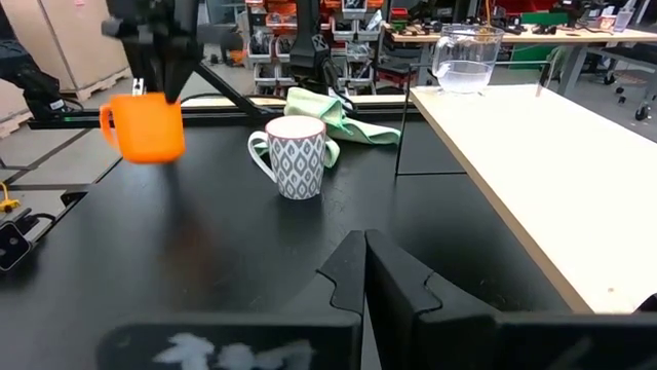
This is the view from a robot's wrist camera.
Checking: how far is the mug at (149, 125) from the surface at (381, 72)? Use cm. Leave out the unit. 319.0
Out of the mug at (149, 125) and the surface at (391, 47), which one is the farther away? surface at (391, 47)
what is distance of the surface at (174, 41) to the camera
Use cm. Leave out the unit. 40.6
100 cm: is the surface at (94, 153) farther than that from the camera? Yep
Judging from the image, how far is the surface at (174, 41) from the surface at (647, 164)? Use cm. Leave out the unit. 51.2
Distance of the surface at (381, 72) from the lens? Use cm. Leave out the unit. 333.6
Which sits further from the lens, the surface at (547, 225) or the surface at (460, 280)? surface at (460, 280)
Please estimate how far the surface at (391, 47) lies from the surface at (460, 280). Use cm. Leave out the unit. 297.2
